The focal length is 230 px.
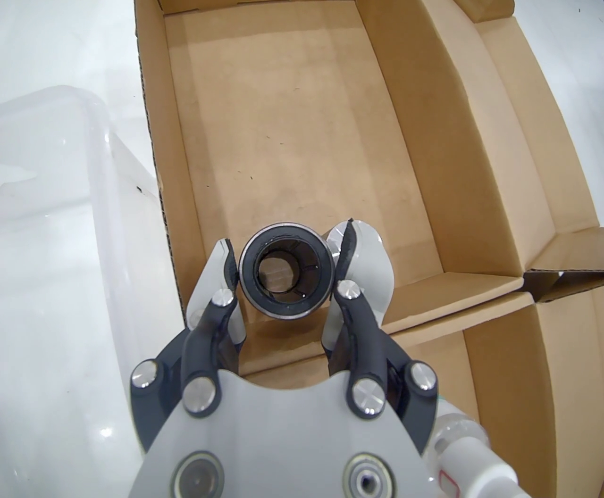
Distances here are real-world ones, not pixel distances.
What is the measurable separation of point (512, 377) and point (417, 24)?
29.4 centimetres

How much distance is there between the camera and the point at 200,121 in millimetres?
195

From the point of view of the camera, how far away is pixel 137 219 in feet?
0.599

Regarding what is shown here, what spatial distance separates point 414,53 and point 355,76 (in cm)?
5.6

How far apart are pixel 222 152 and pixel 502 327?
0.268 m

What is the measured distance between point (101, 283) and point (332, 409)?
0.202 m

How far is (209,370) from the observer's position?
0.063 m

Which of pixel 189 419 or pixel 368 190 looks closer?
pixel 189 419

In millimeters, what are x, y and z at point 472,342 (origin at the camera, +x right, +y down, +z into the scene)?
(161, 91, 190)

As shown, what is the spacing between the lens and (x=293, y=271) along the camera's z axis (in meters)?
0.178

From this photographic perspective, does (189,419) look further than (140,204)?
No

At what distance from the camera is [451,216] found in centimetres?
18.2

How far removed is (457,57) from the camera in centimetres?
15.9

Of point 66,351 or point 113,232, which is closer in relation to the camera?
point 113,232

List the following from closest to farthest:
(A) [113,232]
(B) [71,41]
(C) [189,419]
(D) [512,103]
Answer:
1. (C) [189,419]
2. (A) [113,232]
3. (B) [71,41]
4. (D) [512,103]

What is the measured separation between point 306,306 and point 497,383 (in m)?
0.198

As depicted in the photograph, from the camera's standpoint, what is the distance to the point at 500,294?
0.444 ft

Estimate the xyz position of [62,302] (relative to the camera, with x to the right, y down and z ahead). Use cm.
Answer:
(-18.3, 4.9, 17.0)

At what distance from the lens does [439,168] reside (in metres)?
0.184

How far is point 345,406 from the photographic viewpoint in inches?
2.18

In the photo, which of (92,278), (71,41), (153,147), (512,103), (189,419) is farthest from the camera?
(512,103)

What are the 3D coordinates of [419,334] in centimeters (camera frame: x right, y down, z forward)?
(7.3, 5.4, 12.6)

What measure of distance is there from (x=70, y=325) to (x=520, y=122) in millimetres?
524
